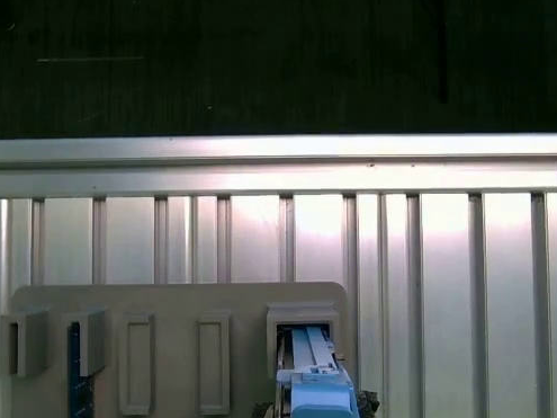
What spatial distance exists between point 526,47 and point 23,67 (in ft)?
4.081

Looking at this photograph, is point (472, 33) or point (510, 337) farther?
point (472, 33)

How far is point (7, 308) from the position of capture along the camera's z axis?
0.276 m

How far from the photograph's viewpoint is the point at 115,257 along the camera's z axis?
28.0cm

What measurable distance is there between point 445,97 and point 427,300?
933mm

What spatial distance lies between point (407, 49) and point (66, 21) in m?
0.847

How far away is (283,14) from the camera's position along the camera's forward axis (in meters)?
1.123

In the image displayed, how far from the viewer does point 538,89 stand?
1093 mm

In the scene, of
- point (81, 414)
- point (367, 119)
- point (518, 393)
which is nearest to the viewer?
point (81, 414)

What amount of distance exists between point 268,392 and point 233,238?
0.315ft

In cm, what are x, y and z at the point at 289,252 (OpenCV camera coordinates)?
(0.7, 2.8, 28.0)

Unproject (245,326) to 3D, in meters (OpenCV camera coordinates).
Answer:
(-0.020, 0.070, 0.265)

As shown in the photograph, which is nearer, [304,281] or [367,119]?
[304,281]

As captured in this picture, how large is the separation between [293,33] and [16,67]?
69.3 centimetres

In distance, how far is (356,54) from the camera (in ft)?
3.631

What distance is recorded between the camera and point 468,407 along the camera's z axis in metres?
0.268

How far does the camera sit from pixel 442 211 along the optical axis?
0.921 ft

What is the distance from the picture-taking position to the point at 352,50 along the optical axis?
110.8 cm

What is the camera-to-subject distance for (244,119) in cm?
109.9

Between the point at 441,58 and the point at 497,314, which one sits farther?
the point at 441,58

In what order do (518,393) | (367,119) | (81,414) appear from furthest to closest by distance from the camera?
(367,119) → (518,393) → (81,414)

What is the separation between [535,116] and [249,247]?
1.061m

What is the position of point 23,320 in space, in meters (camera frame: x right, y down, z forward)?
(-0.144, 0.063, 0.247)
